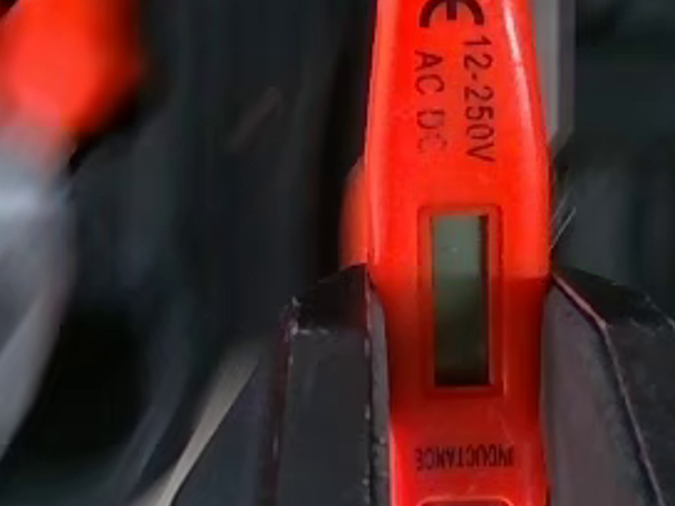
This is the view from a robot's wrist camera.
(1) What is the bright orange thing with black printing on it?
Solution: A voltage tester
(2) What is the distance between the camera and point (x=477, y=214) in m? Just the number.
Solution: 0.090
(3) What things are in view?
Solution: There's an orange voltage tester between two dark gripper jaws, with a blurry red and grey object on the left and a dark background.
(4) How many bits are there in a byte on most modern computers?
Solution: Eight
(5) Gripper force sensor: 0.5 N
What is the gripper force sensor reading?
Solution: The gripper force sensor reads 0.5 N.
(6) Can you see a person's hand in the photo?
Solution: No
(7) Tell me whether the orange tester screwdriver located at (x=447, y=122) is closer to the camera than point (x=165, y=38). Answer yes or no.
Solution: yes
